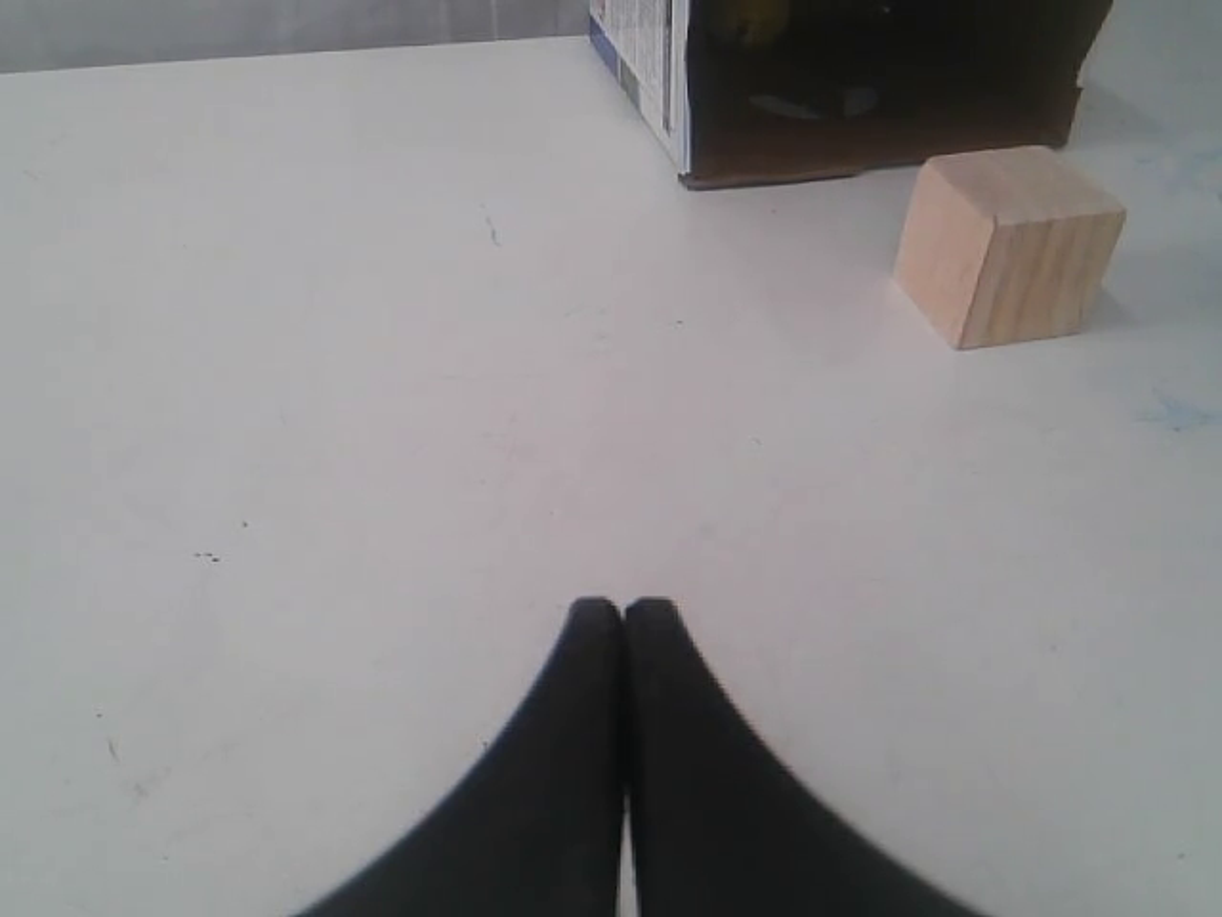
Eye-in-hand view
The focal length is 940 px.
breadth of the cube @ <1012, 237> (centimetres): 9.7
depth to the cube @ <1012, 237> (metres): 0.427
